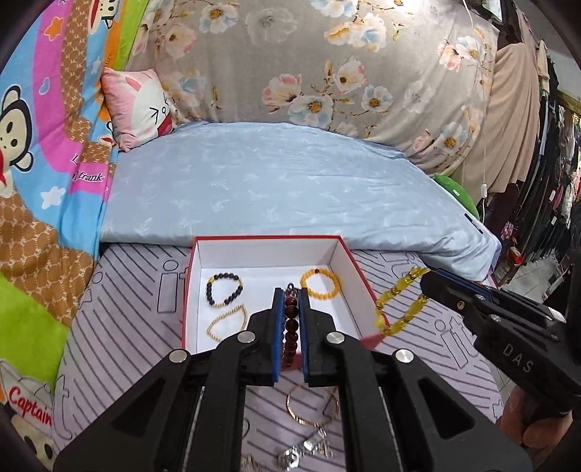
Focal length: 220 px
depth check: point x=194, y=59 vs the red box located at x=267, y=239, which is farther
point x=194, y=59
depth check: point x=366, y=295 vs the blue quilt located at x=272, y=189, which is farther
the blue quilt located at x=272, y=189
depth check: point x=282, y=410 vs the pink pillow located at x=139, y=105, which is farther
the pink pillow located at x=139, y=105
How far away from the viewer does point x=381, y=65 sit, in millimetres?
780 mm
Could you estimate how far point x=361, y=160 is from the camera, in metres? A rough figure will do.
0.89 m
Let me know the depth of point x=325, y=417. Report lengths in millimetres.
189 mm
